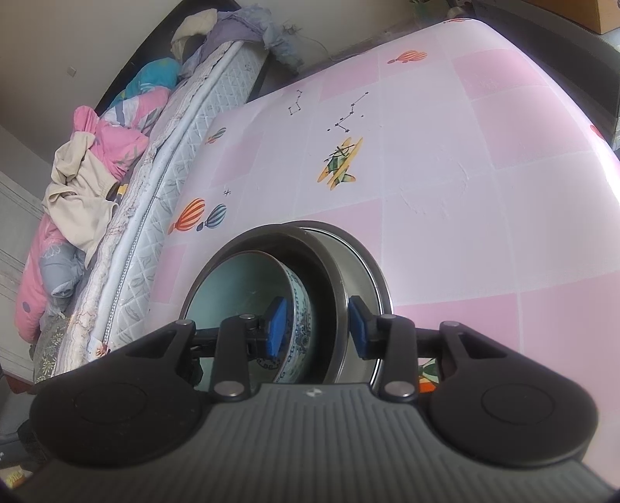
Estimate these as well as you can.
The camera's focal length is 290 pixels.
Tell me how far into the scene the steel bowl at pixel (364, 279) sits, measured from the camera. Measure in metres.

0.165 m

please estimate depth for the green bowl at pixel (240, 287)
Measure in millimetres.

206 mm

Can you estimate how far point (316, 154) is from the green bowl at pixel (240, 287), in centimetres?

20.2 cm

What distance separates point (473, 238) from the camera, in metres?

0.189 m

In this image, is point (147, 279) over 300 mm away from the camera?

yes

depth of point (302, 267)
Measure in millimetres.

184 mm

